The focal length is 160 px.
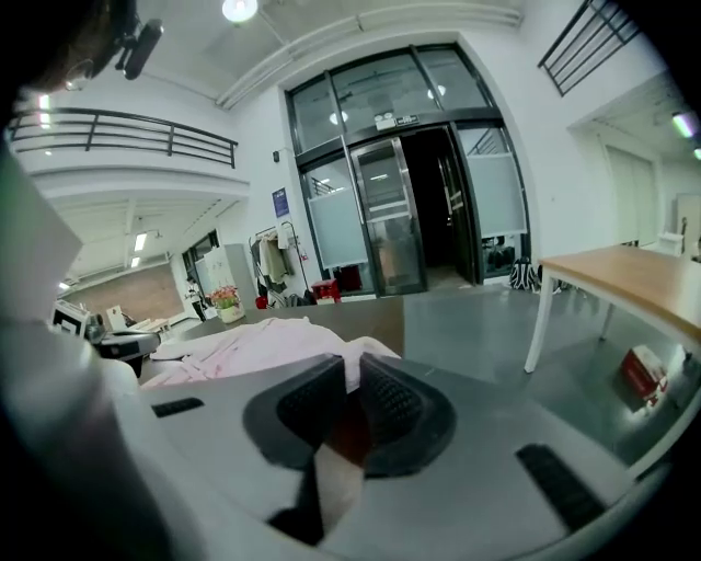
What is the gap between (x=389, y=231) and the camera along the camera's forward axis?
244.5 cm

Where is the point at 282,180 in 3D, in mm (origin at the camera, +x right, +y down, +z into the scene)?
(-1178, -1571, 2415)

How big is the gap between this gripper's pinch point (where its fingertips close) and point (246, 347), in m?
0.506

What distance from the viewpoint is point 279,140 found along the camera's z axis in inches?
88.41

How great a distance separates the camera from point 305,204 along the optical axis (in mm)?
2700

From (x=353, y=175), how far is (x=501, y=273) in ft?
9.224

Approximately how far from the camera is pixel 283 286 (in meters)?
2.834

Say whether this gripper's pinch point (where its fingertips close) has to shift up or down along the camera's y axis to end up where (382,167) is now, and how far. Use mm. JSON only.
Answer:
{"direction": "up", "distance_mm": 1672}

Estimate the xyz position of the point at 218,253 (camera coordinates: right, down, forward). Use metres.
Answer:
(-2.632, -0.403, 2.703)

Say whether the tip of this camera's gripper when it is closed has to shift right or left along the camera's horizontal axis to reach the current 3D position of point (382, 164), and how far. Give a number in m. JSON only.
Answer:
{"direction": "right", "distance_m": 0.464}

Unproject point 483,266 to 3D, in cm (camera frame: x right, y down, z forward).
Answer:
(195.3, -11.0, 207.9)

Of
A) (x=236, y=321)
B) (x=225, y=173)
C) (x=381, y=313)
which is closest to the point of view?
(x=381, y=313)

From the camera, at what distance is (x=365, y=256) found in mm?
2694

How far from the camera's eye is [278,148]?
2.285 meters

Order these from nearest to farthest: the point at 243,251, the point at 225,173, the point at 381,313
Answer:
the point at 381,313
the point at 225,173
the point at 243,251

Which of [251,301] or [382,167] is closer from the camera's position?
[382,167]

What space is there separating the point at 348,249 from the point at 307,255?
71.4 centimetres

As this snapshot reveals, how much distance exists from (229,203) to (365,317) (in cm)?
384.0

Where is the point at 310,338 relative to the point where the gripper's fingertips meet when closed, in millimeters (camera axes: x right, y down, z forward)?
(-112, 129, 337)

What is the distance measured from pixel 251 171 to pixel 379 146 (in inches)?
93.41

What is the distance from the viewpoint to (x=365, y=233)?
8.206 ft

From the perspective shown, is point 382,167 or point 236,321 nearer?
point 236,321

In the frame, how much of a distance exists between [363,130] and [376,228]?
1.565m

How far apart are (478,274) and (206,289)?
7320 mm

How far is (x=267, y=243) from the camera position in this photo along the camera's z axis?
225.9 centimetres

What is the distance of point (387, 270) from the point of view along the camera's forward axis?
2.613 metres

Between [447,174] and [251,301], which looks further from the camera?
[251,301]
